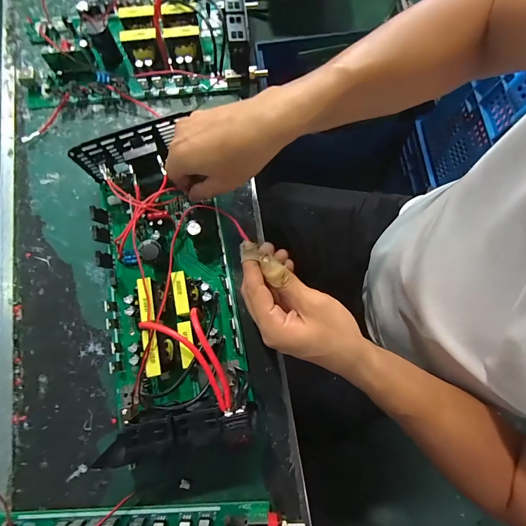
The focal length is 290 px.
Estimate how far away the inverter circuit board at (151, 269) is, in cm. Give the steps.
Edge pixels: (153, 119), (180, 450)
Actual span: about 32.2 cm
Span in pixels = sqrt((180 - 153)^2 + (450 - 119)^2) = 332 px
Distance from the camera = focal length * actual span / span in pixels = 290 * 32.2 / 332 = 28.1 cm
